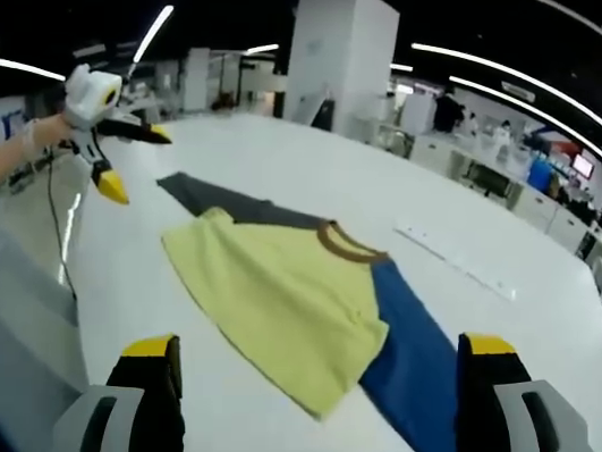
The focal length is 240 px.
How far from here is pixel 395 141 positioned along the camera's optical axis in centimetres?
316.1

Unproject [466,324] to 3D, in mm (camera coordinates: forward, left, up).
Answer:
(268, -239, -143)

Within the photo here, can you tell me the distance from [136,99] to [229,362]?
603.7cm

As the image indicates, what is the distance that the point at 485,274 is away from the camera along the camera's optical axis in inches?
14.40

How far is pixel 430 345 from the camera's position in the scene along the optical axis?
0.784 feet

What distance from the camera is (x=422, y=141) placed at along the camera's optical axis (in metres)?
2.033

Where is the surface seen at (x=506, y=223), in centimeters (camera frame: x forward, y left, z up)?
(58.9, -68.2, 1.6)

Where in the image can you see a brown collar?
(348, 243)

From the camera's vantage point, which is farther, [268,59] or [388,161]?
[268,59]

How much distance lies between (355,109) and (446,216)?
262.7 cm

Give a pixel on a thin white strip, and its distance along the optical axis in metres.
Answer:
[459,259], 0.401 metres

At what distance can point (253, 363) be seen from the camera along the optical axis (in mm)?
216

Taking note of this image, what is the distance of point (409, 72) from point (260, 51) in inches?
168.28

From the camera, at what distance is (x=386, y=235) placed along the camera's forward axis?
45.1 cm

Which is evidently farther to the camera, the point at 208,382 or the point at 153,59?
the point at 153,59

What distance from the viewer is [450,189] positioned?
758 mm

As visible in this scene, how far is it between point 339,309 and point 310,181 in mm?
425

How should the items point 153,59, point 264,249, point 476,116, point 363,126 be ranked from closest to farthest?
point 264,249 → point 363,126 → point 153,59 → point 476,116

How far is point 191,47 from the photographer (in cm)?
436.9
